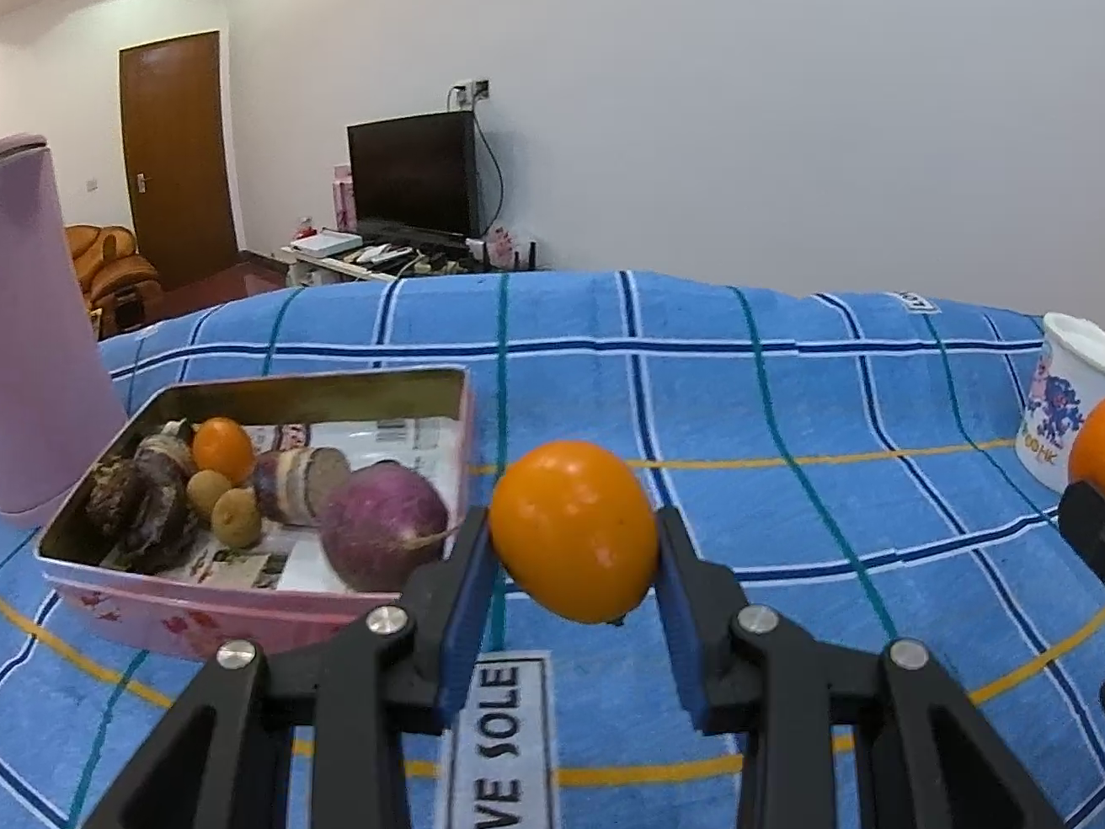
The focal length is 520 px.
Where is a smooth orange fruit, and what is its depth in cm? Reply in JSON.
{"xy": [570, 514], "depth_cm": 9.9}
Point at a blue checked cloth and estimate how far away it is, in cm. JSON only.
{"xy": [724, 388], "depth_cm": 29.9}
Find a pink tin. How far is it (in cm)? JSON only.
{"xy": [168, 617], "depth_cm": 13.2}
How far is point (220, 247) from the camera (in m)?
3.44
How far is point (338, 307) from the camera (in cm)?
32.0
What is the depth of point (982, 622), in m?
0.16
